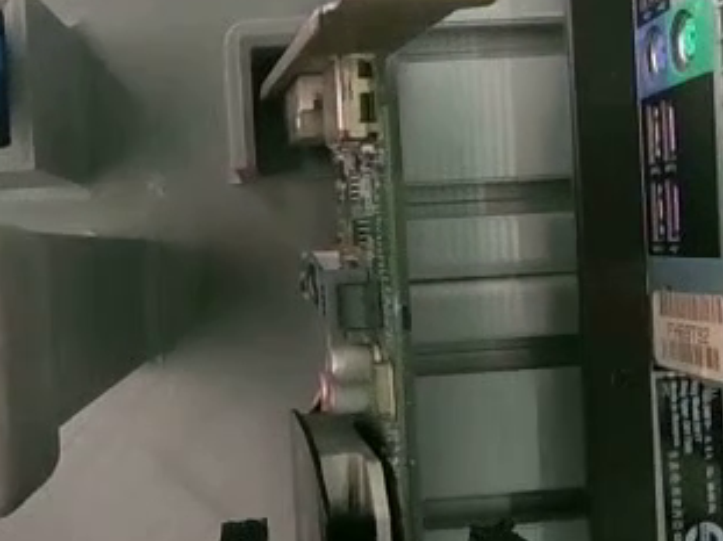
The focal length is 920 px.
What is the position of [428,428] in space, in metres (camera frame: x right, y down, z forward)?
(0.017, 0.040, 0.235)

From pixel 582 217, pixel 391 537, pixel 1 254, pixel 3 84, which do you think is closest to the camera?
pixel 1 254

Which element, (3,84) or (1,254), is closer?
(1,254)

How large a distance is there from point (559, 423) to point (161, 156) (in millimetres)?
121

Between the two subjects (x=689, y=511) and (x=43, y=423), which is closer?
(x=43, y=423)

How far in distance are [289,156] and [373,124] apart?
6.3cm

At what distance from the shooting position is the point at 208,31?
0.22 m

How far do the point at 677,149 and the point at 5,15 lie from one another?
0.14m

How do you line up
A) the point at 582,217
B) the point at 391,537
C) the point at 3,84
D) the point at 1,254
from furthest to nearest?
the point at 582,217
the point at 3,84
the point at 391,537
the point at 1,254

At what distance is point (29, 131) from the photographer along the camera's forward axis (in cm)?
18.2

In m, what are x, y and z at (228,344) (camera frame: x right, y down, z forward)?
(-0.033, 0.018, 0.227)

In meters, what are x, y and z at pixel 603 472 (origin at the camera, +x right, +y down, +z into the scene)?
(0.058, 0.049, 0.223)

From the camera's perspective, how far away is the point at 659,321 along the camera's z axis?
8.40 inches

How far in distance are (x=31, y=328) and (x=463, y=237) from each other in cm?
15.4

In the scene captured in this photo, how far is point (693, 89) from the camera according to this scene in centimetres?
19.0

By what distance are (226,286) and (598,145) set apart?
0.10 metres

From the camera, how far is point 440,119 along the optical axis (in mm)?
232

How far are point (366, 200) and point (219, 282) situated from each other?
78 millimetres

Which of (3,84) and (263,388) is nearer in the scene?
(3,84)

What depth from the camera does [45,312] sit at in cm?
9.7

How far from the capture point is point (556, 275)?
23.5 cm

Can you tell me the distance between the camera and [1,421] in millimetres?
85

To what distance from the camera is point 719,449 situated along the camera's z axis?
0.726 ft
